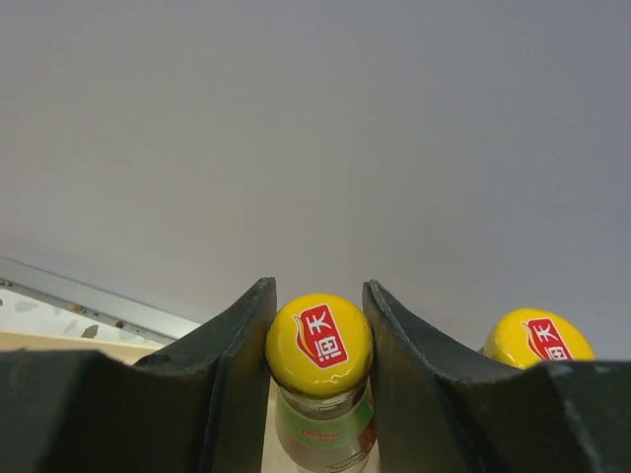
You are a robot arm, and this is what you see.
the depth at the spot at pixel (x=347, y=25) in centimeters? -> 16.2 cm
the depth at the spot at pixel (x=512, y=405) in centimeters? -> 4.0 cm
the depth at the spot at pixel (x=44, y=190) in centimeters? -> 29.4 cm
the depth at the spot at pixel (x=540, y=262) in centimeters? -> 21.5 cm
